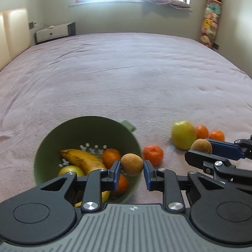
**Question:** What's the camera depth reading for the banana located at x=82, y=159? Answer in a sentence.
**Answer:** The depth is 10.1in.

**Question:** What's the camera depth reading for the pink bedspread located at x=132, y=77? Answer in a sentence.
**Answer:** The depth is 22.2in.

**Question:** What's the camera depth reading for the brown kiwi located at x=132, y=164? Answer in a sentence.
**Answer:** The depth is 5.6in.

